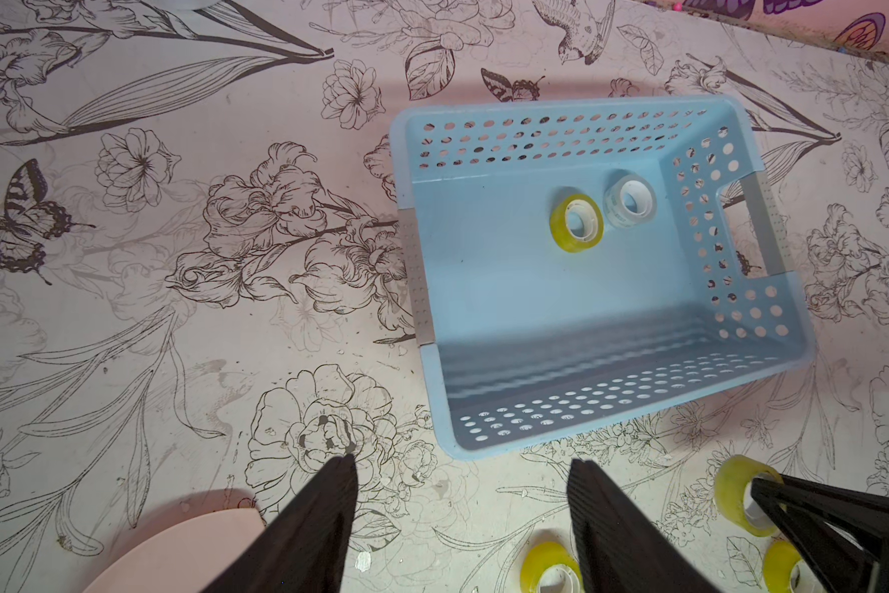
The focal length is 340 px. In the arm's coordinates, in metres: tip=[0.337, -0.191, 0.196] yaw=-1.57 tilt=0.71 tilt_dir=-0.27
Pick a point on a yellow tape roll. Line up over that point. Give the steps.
Yellow tape roll: pixel (575, 223)
Going straight down, the gripper lands at: (414, 405)
Offset right in the image ≈ 0.146 m
Offset up in the image ≈ 0.151 m
Image right, in the arm's axes = (cos(yaw), sin(yaw)) = (cos(-1.57), sin(-1.57)) = (0.001, -1.000)
Image up, in the arm's axes = (-sin(yaw), cos(yaw)) = (1.000, 0.001)
Move = offset right · image right + offset up · image up = 0.146 · (0.001, -1.000) + 0.151 · (1.000, 0.001) = (0.151, -0.146) m
New position = tip + move = (0.337, -0.191) + (0.151, -0.146) = (0.488, -0.337) m
Length of the move = √(0.151² + (-0.146)²) = 0.210 m
Lined up before moving (within 0.02 m)? 0.210 ≥ 0.02, so no
